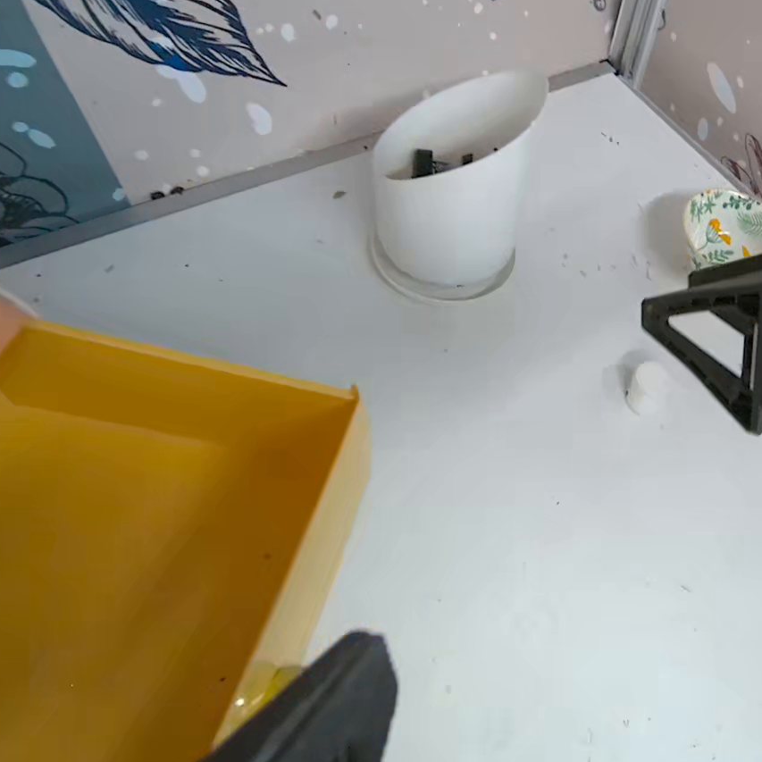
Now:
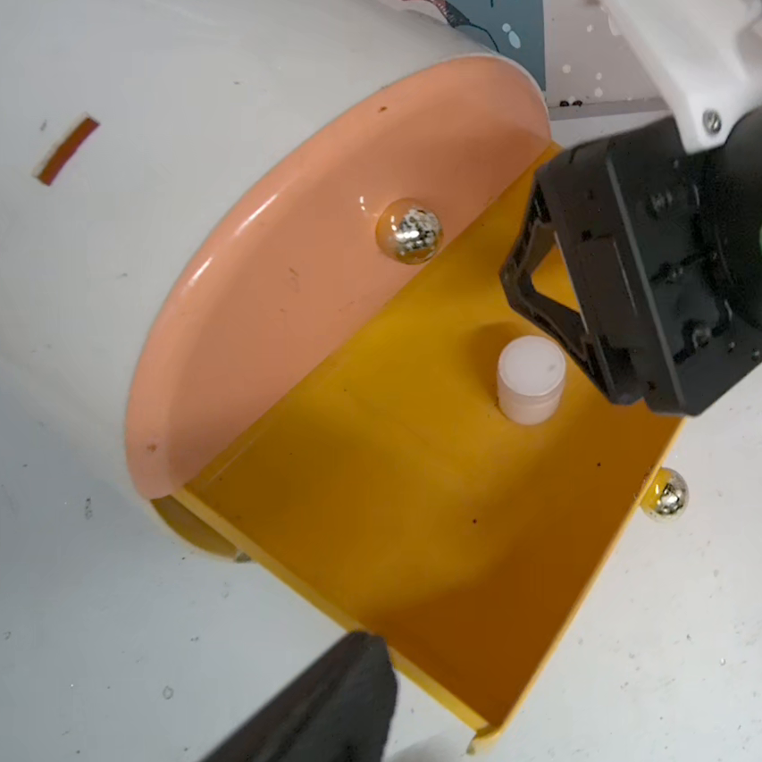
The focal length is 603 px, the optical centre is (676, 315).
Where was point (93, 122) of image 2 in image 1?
out of view
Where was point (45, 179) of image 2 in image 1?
out of view
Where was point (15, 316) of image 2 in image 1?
out of view
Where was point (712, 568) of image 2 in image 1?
[443, 686]
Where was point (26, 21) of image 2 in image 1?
out of view
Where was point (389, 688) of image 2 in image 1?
on the gripper
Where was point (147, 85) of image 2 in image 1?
out of view
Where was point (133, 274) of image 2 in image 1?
out of view
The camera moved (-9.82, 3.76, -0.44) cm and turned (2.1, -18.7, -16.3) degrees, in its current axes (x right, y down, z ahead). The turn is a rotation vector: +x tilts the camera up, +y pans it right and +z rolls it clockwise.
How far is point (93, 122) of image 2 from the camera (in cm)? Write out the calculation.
Same point in image 1: out of view, so can't triangulate
Estimated depth ≈ 17.7 cm
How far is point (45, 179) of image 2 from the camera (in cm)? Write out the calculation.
Same point in image 1: out of view, so can't triangulate
Estimated depth ≈ 17.4 cm
